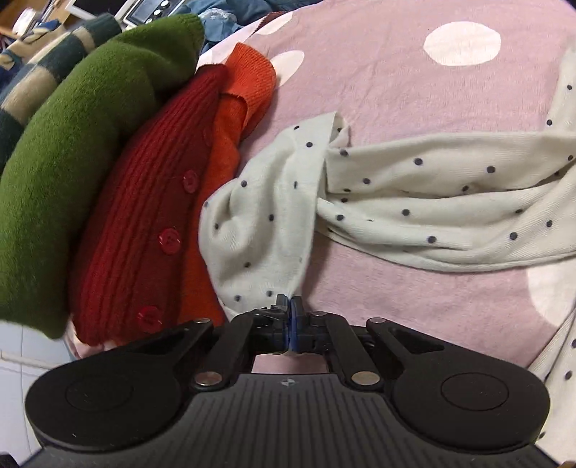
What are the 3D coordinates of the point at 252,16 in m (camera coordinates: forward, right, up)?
(0.424, -0.084, 0.475)

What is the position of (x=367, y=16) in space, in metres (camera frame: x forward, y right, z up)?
(0.209, 0.083, 0.244)

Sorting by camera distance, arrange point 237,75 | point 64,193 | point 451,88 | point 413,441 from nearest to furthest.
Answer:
point 413,441, point 64,193, point 451,88, point 237,75

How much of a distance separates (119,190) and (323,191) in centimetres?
13.2

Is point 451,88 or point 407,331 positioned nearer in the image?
point 407,331

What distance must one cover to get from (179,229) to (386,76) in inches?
7.81

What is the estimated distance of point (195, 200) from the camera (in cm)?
19.5

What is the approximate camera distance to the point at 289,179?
0.160 meters

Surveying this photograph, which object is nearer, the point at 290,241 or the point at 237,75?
the point at 290,241

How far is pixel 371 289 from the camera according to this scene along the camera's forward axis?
5.74 inches

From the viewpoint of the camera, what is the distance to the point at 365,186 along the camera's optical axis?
146 millimetres

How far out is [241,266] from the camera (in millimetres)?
167

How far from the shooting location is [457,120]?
0.439ft

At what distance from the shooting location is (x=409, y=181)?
0.132 m

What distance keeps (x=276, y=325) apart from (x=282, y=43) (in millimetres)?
344

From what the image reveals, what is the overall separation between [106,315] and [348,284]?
15.1cm

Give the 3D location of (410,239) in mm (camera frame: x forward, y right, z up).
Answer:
(129, 62, -1)

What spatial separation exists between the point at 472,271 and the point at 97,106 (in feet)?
0.790

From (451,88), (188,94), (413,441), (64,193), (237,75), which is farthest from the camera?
(237,75)

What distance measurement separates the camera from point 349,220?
0.146 metres

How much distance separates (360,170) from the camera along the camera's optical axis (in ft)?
0.473

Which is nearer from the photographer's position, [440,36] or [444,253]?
[444,253]

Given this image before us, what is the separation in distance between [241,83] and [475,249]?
24.1 centimetres
